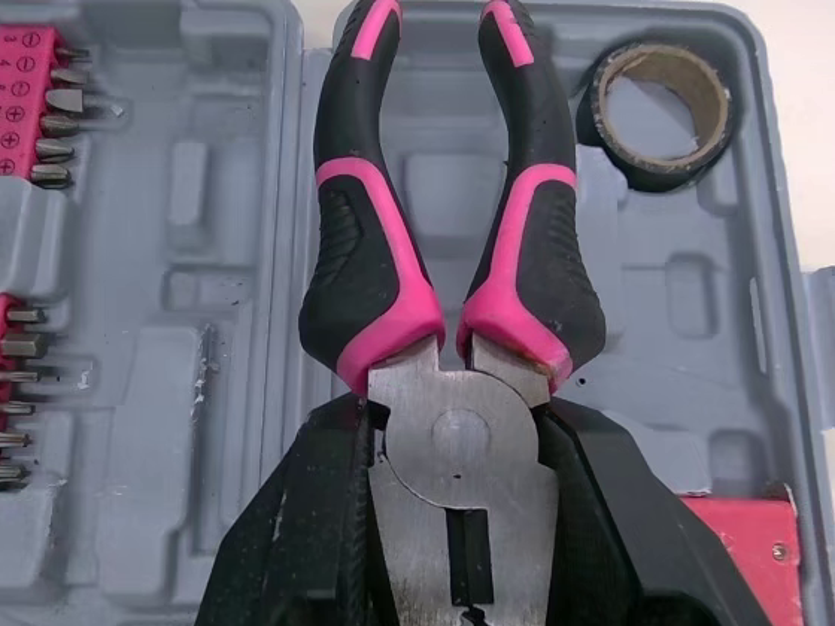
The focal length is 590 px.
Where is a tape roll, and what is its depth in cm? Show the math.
Location: (668, 66)
Edges: (601, 61), (712, 163)
Size in the image = sqrt((712 - 601)^2 + (163 - 61)^2) = 151 px
True size ≈ 4.1 cm
Depth = focal length * true size / size in the image = 590 * 4.1 / 151 = 16.0 cm
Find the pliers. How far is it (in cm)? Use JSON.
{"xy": [437, 498], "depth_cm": 7.7}
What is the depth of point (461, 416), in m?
0.080
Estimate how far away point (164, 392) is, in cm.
13.5
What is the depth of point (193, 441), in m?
0.133
